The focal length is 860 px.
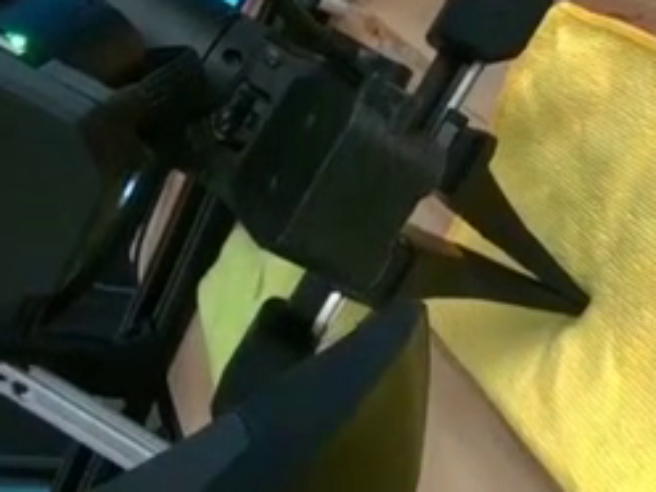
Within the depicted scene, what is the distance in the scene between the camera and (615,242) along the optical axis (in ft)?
0.996

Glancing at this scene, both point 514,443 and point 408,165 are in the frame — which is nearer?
point 408,165

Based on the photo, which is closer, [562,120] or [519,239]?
[519,239]

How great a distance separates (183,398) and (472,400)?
1.053 ft

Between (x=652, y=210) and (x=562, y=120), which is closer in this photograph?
(x=652, y=210)

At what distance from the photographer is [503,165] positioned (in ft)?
1.213

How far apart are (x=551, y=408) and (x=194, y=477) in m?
0.261

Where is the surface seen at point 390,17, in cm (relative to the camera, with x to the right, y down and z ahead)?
(3.7, -13.5, 50.6)

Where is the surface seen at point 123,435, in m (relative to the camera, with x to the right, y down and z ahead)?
(-0.129, 0.124, 0.628)

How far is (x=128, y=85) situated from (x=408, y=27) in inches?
11.42

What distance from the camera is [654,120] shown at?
29.8 centimetres

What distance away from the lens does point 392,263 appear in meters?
0.270

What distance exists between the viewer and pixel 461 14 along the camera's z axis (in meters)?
0.269

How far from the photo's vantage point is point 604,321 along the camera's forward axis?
0.300 meters

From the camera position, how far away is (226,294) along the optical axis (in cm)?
58.4

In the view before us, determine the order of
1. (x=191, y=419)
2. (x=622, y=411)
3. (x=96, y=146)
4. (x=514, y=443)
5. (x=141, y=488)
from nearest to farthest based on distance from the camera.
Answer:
(x=141, y=488)
(x=96, y=146)
(x=622, y=411)
(x=514, y=443)
(x=191, y=419)

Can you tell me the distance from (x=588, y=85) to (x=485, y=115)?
0.073 metres

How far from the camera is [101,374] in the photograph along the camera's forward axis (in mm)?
670

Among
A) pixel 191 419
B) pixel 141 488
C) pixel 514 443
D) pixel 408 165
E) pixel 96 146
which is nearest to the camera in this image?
pixel 141 488

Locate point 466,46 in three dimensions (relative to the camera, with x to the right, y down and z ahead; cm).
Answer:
(4.4, -6.4, 26.9)

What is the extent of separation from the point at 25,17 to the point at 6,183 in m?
0.038

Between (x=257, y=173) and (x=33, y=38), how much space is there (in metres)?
0.067

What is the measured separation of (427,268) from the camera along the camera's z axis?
278mm
